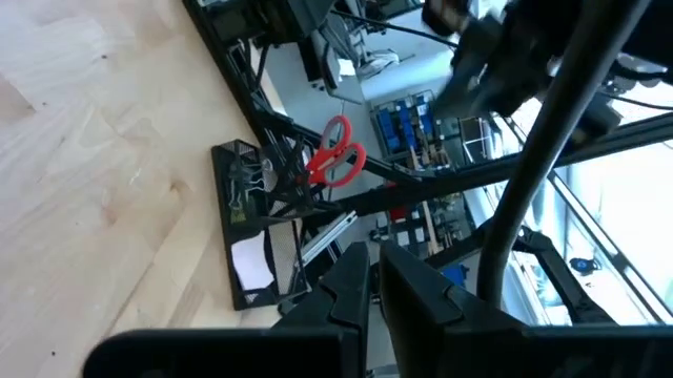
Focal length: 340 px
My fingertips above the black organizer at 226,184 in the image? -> No.
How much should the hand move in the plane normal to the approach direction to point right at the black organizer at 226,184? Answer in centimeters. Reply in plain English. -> It's 15.0 cm left and 7.9 cm down in the gripper's frame.
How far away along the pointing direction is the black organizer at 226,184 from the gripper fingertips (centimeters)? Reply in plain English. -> 30.2 cm from the fingertips.
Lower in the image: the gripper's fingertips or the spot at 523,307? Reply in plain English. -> In the image, the spot at 523,307 appears lower than the gripper's fingertips.
